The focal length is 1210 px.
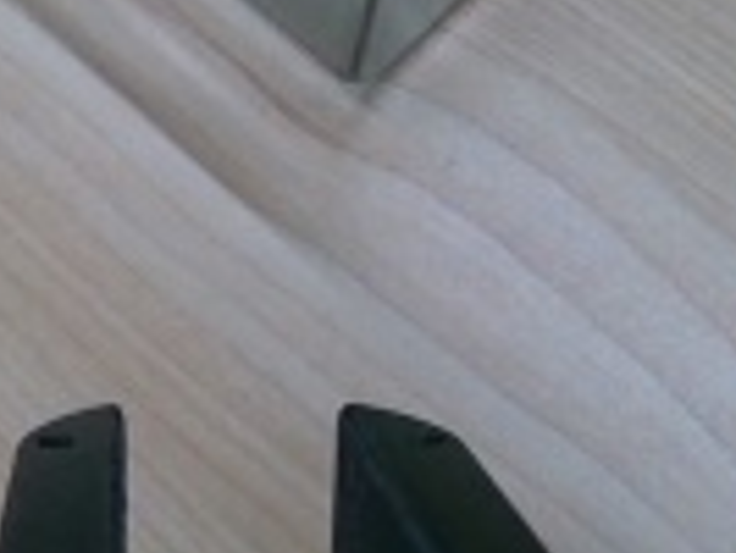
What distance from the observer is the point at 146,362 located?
0.186m

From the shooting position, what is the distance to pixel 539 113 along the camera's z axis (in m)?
0.207

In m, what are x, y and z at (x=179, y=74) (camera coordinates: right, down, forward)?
(-0.032, -0.033, 0.202)

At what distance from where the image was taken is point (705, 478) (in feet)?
0.629

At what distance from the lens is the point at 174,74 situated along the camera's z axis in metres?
0.202

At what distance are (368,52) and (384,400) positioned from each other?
0.171ft

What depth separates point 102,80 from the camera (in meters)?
0.200

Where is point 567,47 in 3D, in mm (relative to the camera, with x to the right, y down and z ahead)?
(31, -37, 211)

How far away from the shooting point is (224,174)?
0.197 metres

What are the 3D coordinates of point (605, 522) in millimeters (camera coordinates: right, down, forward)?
(35, 37, 188)

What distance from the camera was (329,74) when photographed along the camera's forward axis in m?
0.205

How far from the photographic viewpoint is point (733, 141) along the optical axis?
8.23 inches

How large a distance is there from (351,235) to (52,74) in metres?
0.056

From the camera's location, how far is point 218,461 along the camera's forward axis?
18.3cm

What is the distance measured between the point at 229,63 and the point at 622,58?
6.3cm
